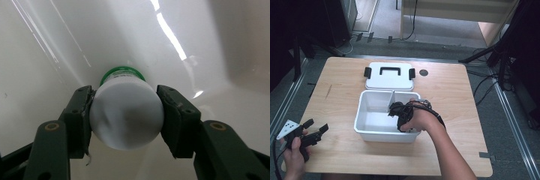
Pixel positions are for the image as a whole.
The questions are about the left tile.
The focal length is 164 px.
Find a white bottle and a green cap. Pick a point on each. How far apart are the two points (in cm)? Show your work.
White bottle: at (125, 116), depth ≈ 8.4 cm
Green cap: at (121, 71), depth ≈ 13.0 cm
Difference across the image ≈ 2.8 cm
Depth difference = 13.0 − 8.4 = 4.6 cm
Total distance = √(difference across the image² + depth difference²) = √(2.8² + 4.6²) = 5.4 cm
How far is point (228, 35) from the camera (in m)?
0.123
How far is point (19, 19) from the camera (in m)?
0.124
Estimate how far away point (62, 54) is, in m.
0.134
